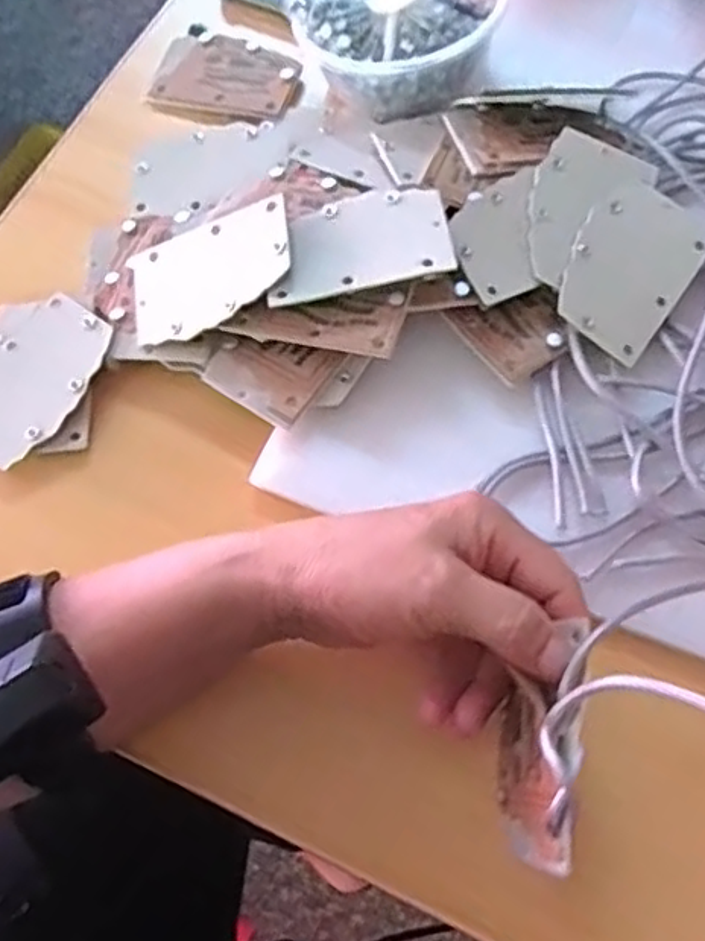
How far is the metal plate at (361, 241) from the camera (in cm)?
39.5
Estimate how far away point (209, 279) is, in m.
0.404
